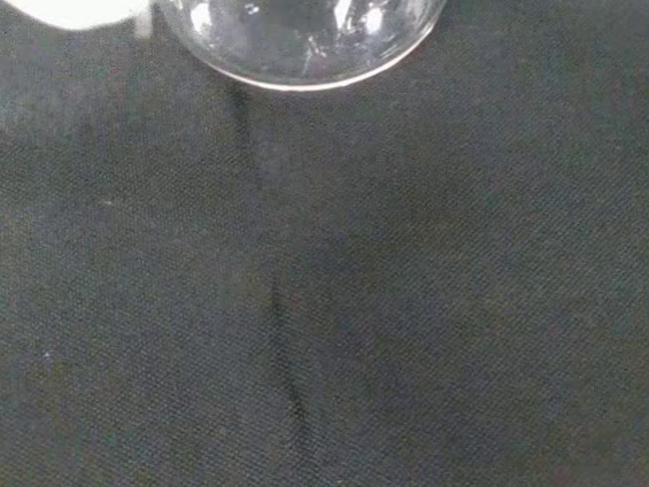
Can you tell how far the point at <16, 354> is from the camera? 15.2 centimeters.
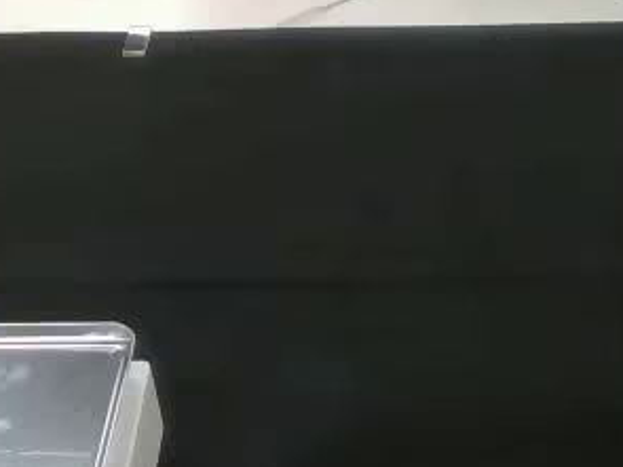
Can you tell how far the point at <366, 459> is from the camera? 67.5 centimeters.
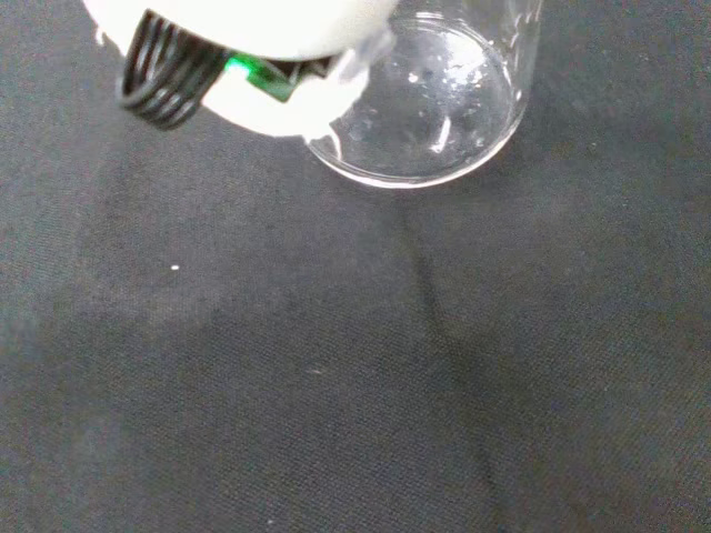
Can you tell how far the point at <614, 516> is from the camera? 12.6 centimeters.
